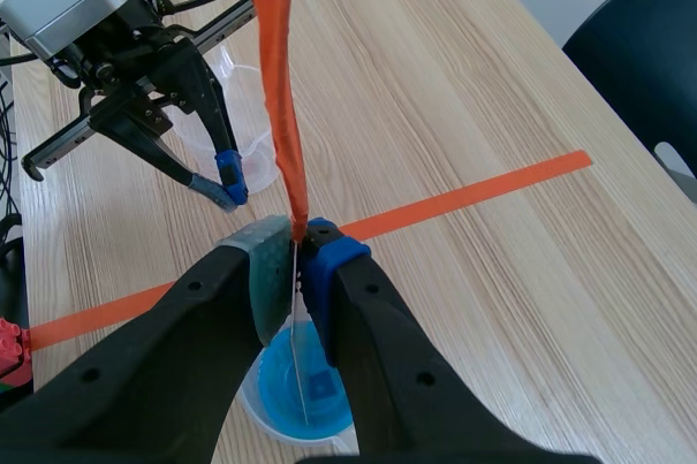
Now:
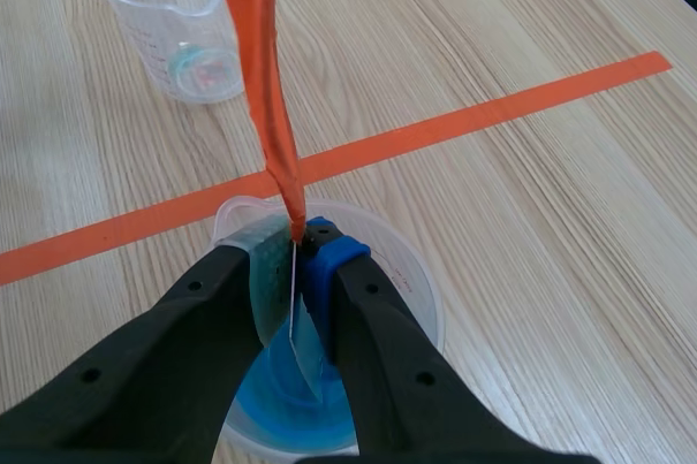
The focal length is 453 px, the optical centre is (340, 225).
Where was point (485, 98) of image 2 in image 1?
[447, 189]
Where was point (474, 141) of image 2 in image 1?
[436, 223]
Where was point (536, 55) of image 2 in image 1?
[489, 153]
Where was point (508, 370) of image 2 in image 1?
hidden
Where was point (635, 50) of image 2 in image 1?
[566, 148]
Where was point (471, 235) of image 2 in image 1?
[429, 296]
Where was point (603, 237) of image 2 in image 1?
[524, 299]
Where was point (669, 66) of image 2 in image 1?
[591, 162]
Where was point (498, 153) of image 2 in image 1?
[453, 233]
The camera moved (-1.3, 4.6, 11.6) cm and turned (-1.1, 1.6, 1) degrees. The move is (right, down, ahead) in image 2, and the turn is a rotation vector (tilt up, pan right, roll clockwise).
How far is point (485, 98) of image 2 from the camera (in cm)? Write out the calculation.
Same point in image 1: (447, 189)
Lens distortion: small
Without the rotation = (447, 189) rotated by (1.1, -1.6, -1) degrees = (433, 179)
Shift in y = 179 - 98 = 81 px
Pixels from centre = 179 - 225 = -46 px
Depth = (focal length · move down - pixels from centre · move ahead) / shift = (453 · 4.6 - (-46) · 11.6) / 81 = (2083.8 - (-533.6)) / 81 = 2617.4 / 81 = 32.3 cm
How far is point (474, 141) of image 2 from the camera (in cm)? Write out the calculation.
Same point in image 1: (436, 223)
Lens distortion: small
Without the rotation = (436, 223) rotated by (1.1, -1.6, -1) degrees = (423, 213)
Shift in y = 213 - 141 = 72 px
Pixels from centre = 213 - 225 = -12 px
Depth = (focal length · move down - pixels from centre · move ahead) / shift = (453 · 4.6 - (-12) · 11.6) / 72 = (2083.8 - (-139.2)) / 72 = 2223 / 72 = 30.9 cm
